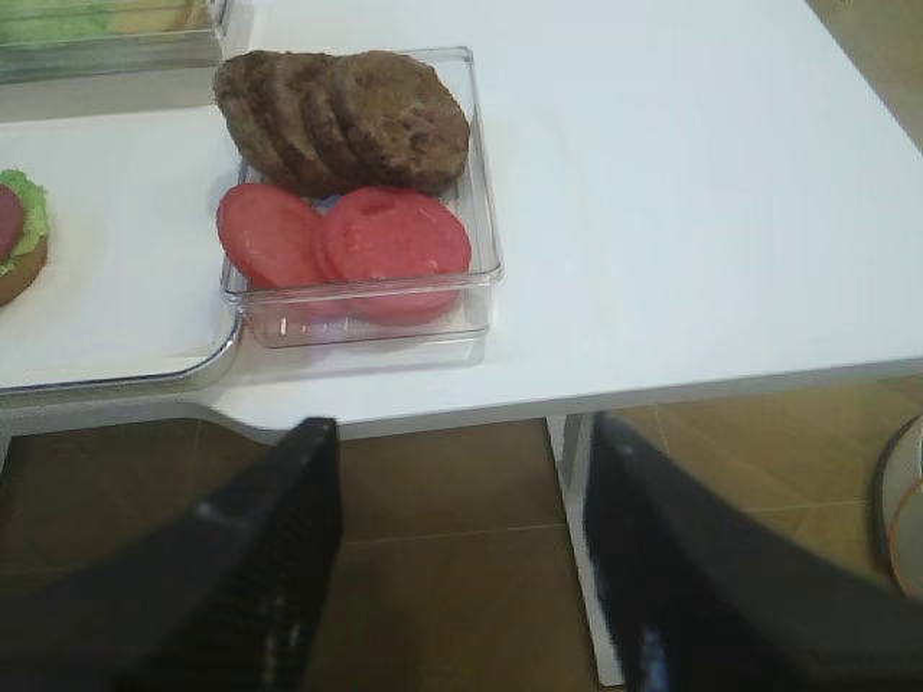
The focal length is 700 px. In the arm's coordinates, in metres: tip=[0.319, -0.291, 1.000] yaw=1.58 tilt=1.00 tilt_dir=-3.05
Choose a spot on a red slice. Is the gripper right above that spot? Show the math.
Red slice: at (10, 208)
Going straight down, the gripper lands at: (515, 666)
Error right in the image ~ -0.268 m
Error up in the image ~ 0.228 m
Image right, in the arm's axes = (cos(yaw), sin(yaw)) = (cos(1.58), sin(1.58)) = (-0.009, 1.000)
Image up, in the arm's axes = (-sin(yaw), cos(yaw)) = (-1.000, -0.009)
Move = error right * image right + error up * image up = -0.268 * (-0.009, 1.000) + 0.228 * (-1.000, -0.009) = (-0.226, -0.270) m
Target = tip + move = (0.319, -0.291) + (-0.226, -0.270) = (0.093, -0.561) m
Distance to move = sqrt((-0.226)**2 + (-0.270)**2) = 0.352 m
Lined up (within 0.02 m)? 0.352 >= 0.02, so no
